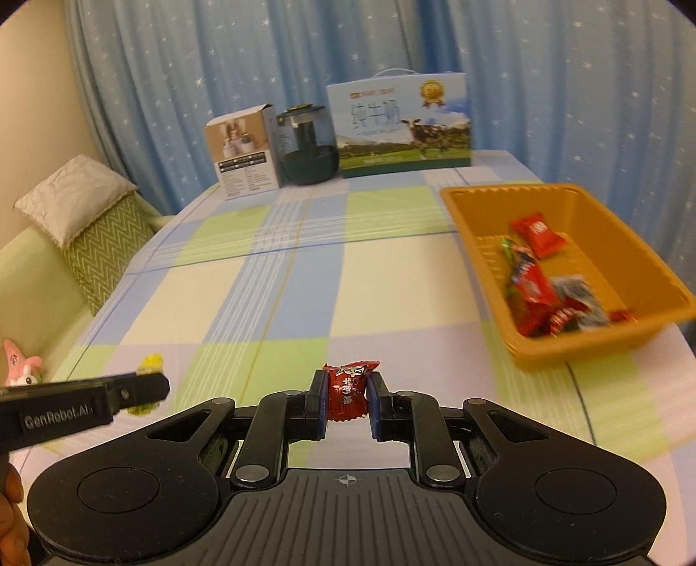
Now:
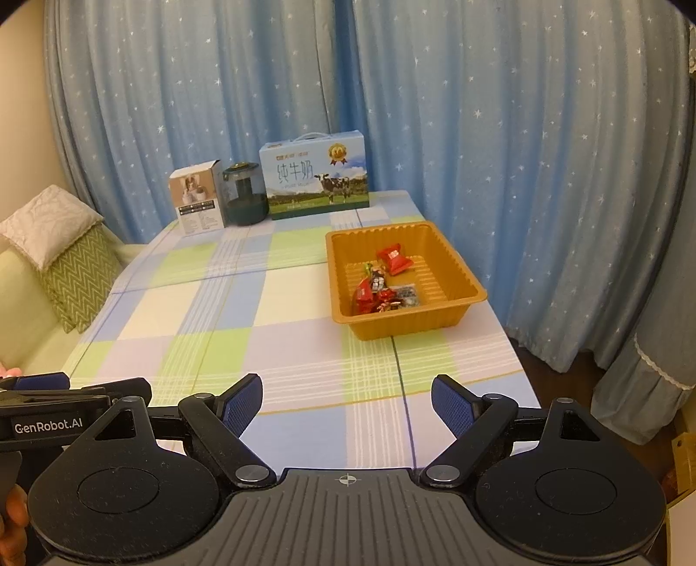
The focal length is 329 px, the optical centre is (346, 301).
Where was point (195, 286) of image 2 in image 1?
[236, 265]
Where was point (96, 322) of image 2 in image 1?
[100, 316]
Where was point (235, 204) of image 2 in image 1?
[293, 157]
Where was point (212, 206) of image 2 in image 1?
[263, 159]
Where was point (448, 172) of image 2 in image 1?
[555, 132]
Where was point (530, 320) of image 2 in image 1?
hidden
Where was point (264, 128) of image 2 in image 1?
[326, 72]
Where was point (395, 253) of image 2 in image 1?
[541, 225]
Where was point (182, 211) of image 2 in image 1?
[222, 168]
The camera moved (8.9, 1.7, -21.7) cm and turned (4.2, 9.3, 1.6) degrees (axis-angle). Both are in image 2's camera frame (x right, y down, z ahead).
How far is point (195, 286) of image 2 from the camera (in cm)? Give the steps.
In image 1: (236, 265)
Lens distortion: too large to triangulate
Depth by eye ≈ 64.2 cm
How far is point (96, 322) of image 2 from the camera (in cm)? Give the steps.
In image 1: (100, 316)
Lens distortion: too large to triangulate
Depth by eye ≈ 57.2 cm
